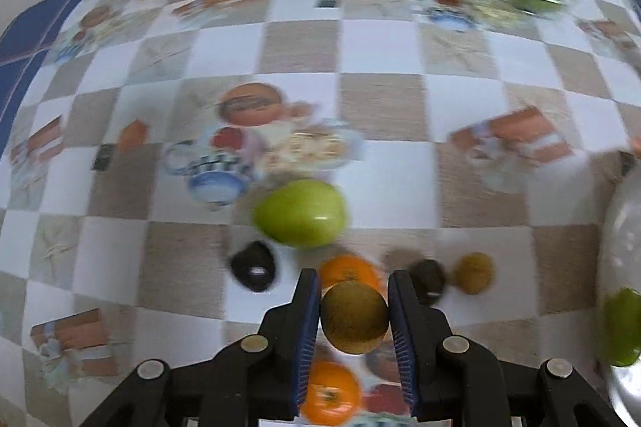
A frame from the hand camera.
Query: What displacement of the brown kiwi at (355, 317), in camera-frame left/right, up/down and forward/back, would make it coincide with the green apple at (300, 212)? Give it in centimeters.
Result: left: 2.7 / up: 2.7 / forward: 7.8
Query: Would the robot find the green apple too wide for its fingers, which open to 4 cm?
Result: yes
